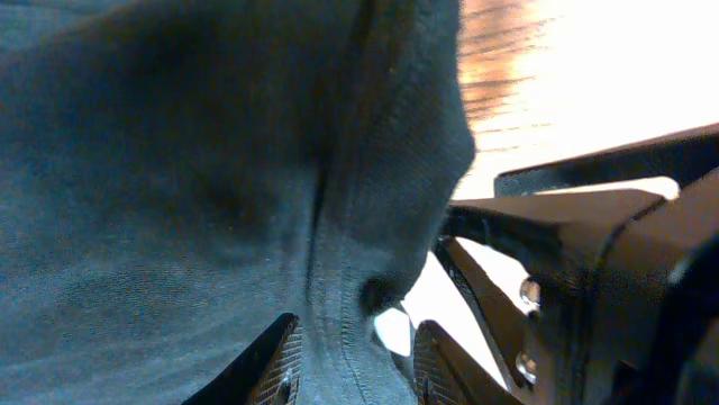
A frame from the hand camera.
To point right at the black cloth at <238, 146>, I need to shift 5.0 cm to the left and 2.7 cm up.
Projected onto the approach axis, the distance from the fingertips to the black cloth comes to 7.5 cm.
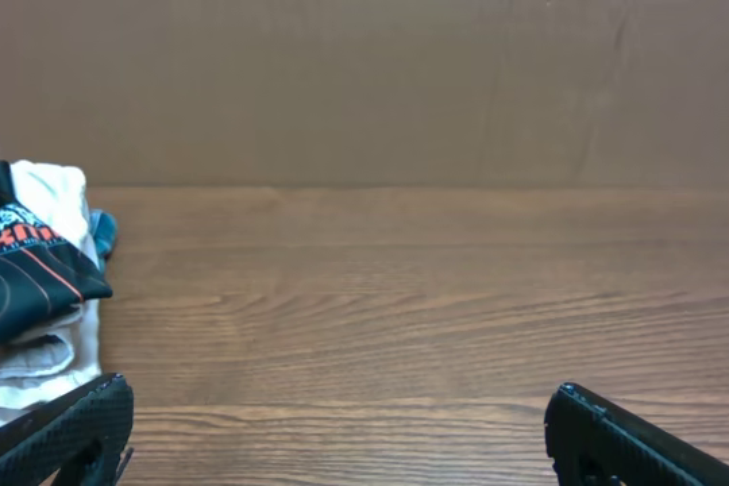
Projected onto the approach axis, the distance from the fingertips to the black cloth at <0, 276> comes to 13.7 cm.
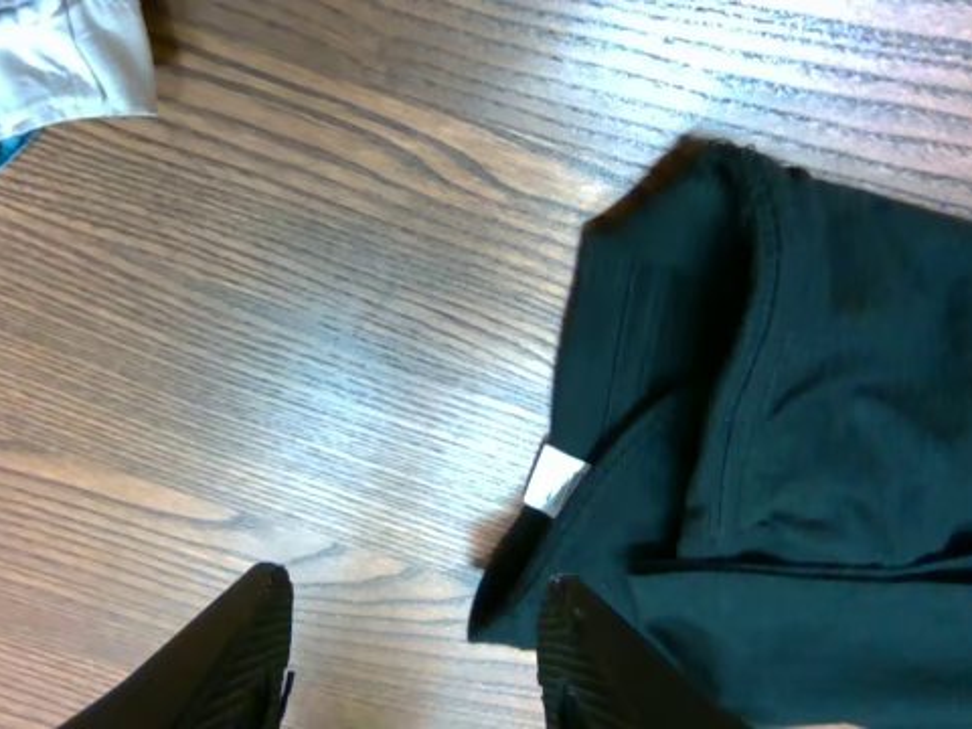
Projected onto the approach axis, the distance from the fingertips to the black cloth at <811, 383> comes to 10.4 cm.
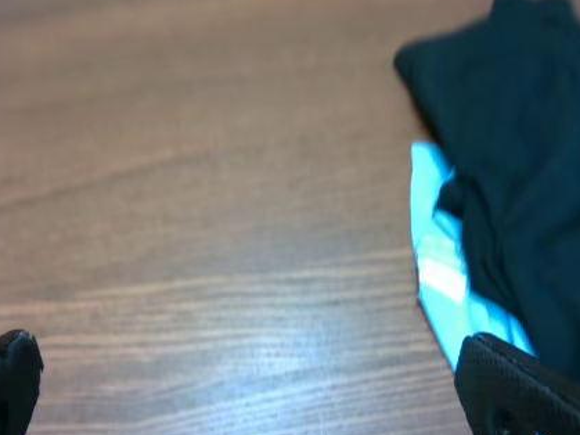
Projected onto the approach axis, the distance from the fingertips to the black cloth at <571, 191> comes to 19.5 cm.
